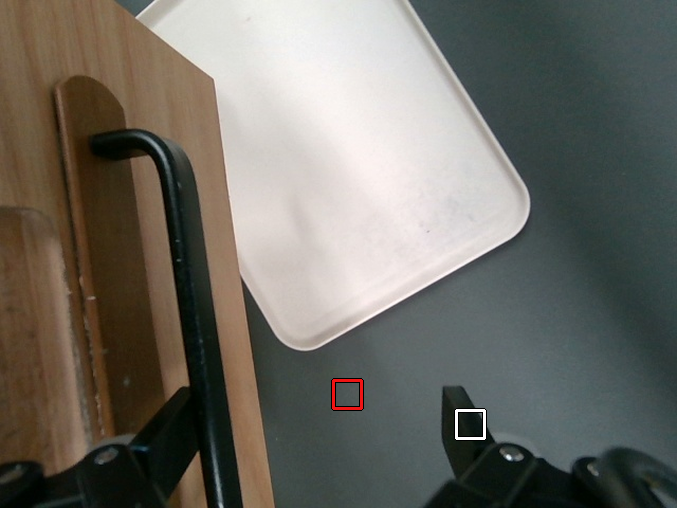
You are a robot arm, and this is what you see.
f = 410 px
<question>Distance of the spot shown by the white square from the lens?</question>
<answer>4.4 in</answer>
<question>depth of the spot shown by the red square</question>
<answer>16.1 in</answer>
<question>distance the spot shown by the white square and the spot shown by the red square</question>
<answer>12.4 in</answer>
